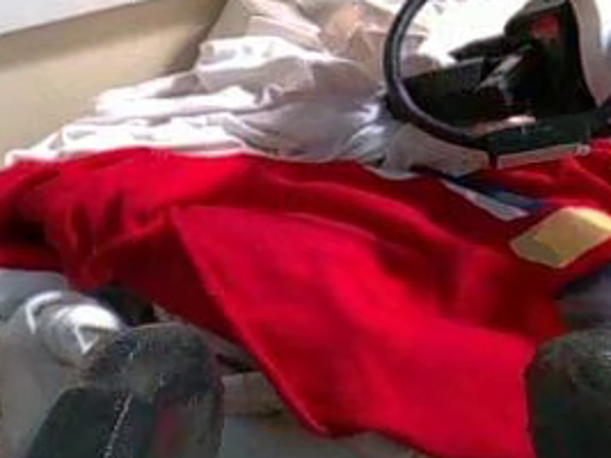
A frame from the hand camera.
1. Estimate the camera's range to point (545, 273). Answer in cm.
Maybe 36.4 centimeters.
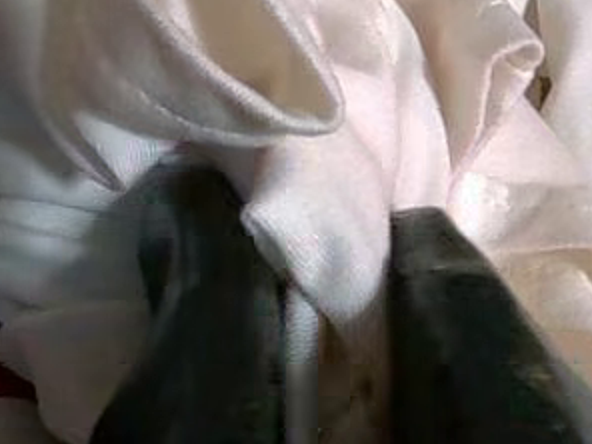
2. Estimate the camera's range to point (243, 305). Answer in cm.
Maybe 6.8 centimeters.
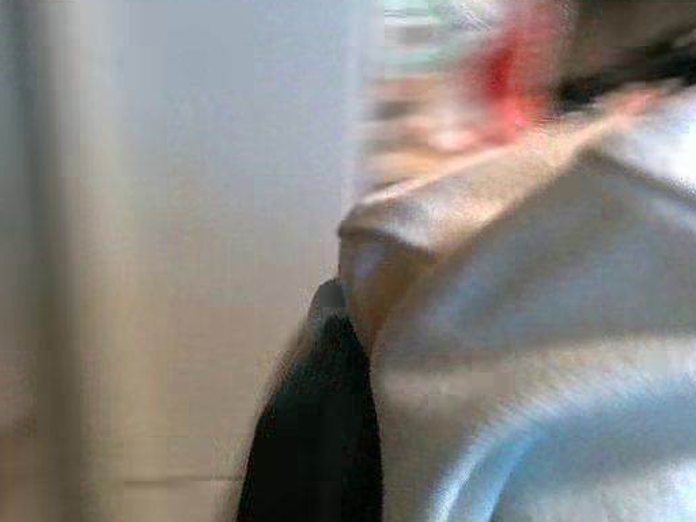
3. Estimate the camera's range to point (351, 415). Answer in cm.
Maybe 6.1 centimeters.
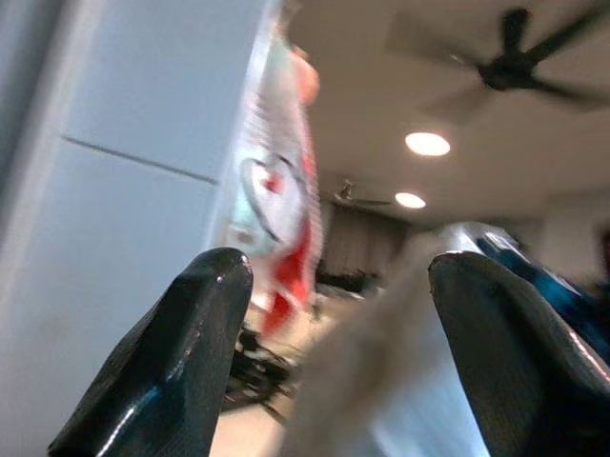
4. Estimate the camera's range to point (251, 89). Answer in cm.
Maybe 36.1 centimeters.
